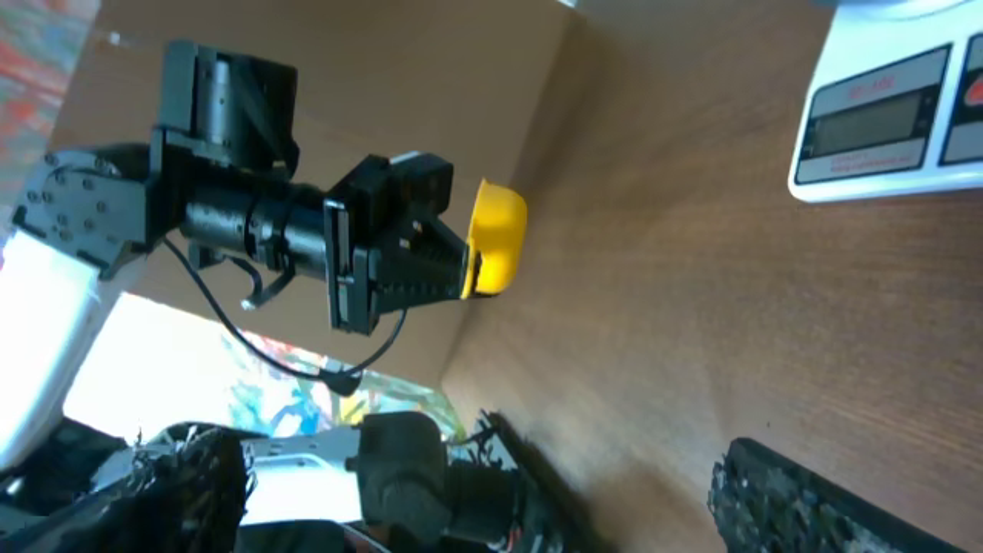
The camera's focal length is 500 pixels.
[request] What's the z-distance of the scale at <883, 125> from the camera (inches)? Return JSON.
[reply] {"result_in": 9.2}
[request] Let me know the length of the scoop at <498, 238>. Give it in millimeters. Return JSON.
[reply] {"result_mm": 62}
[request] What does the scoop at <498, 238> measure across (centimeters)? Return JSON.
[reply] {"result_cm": 2.9}
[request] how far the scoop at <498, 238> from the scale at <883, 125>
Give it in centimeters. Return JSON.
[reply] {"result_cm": 19.3}
